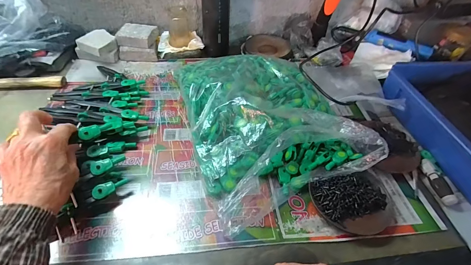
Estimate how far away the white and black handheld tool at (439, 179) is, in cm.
38.4
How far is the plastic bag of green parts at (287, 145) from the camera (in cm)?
42.2
